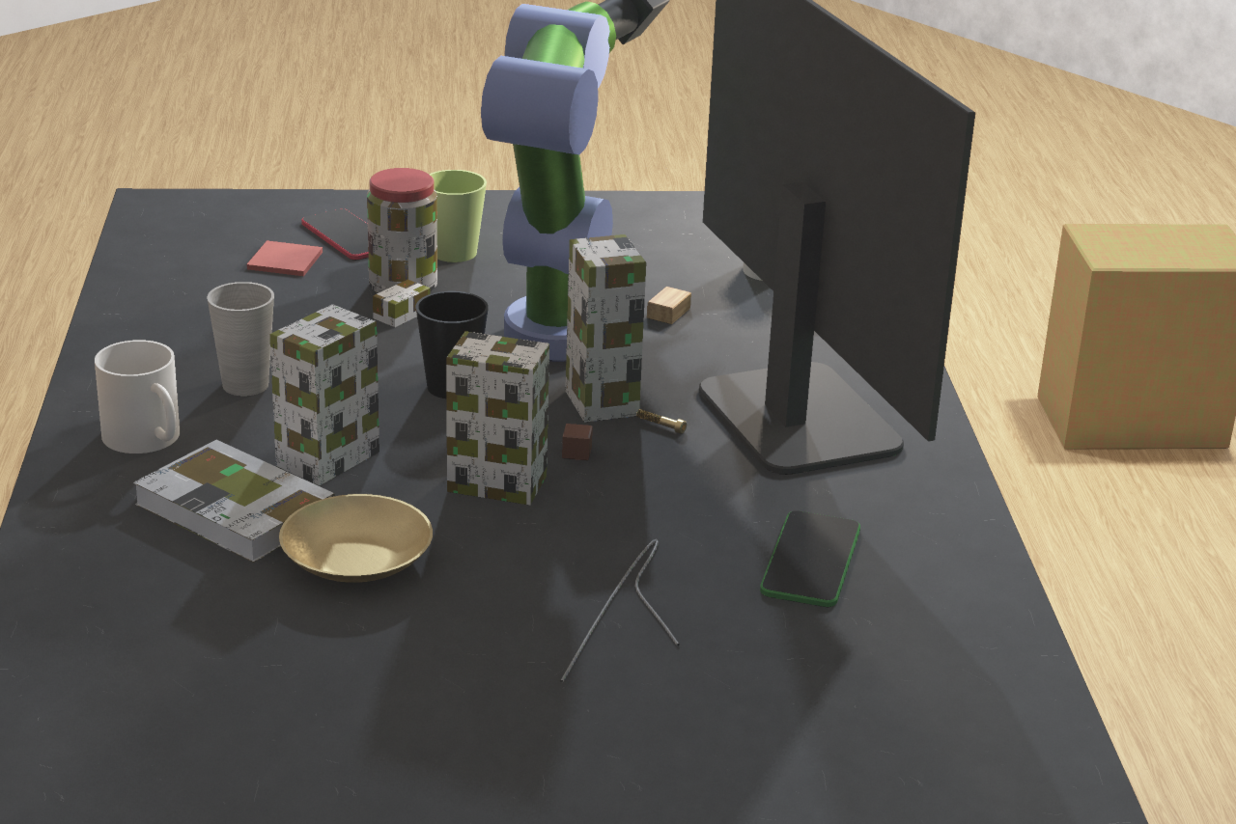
depth margin the tile at 285,258 over the box at 604,327: 0.39 metres.
depth margin point 690,202 over the mug at 137,396: 0.69 metres.
depth to the monitor at 832,228: 2.24 metres.
point 91,328 camera range: 2.53 metres.
point 791,88 z distance from camera: 2.28 metres.
d(the tile at 285,258, the mug at 137,396): 0.50 metres.
additional distance point 710,18 beyond point 464,481: 3.79 metres.
point 496,184 observed depth: 4.90 metres.
